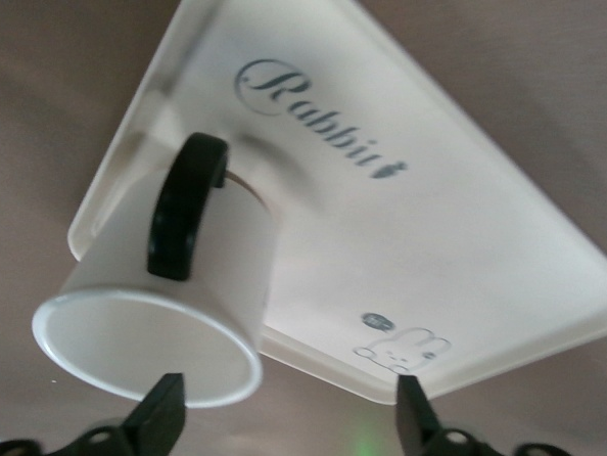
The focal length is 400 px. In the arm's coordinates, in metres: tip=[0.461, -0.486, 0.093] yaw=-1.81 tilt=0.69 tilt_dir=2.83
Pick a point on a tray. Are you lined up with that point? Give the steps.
Tray: at (426, 263)
Spot straight below the gripper: (304, 240)
Offset right in the picture ≈ 0.073 m
Offset up in the picture ≈ -0.016 m
Picture right, in the arm's axes = (cos(yaw), sin(yaw)) = (cos(-1.81), sin(-1.81)) = (-0.237, -0.972)
Picture up, in the arm's axes = (-sin(yaw), cos(yaw)) = (0.972, -0.237)
Move = offset right * picture right + offset up * picture up = 0.073 * (-0.237, -0.972) + (-0.016) * (0.972, -0.237) = (-0.033, -0.067) m
Target = tip + move = (0.461, -0.486) + (-0.033, -0.067) = (0.428, -0.553) m
Length of the move = sqrt((-0.033)^2 + (-0.067)^2) = 0.075 m
Lined up (within 0.02 m)? 0.075 >= 0.02, so no
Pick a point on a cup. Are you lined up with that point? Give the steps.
Cup: at (162, 297)
Spot straight below the gripper: (304, 240)
Offset right in the picture ≈ -0.043 m
Offset up in the picture ≈ 0.052 m, after correcting for the viewing angle (in raw pixels, the point is below the landing spot)
Picture right, in the arm's axes = (cos(yaw), sin(yaw)) = (cos(-1.81), sin(-1.81)) = (-0.237, -0.972)
Picture up, in the arm's axes = (-sin(yaw), cos(yaw)) = (0.972, -0.237)
Move = offset right * picture right + offset up * picture up = -0.043 * (-0.237, -0.972) + 0.052 * (0.972, -0.237) = (0.061, 0.029) m
Target = tip + move = (0.461, -0.486) + (0.061, 0.029) = (0.522, -0.457) m
Length of the move = sqrt(0.061^2 + 0.029^2) = 0.068 m
Lined up (within 0.02 m)? 0.068 >= 0.02, so no
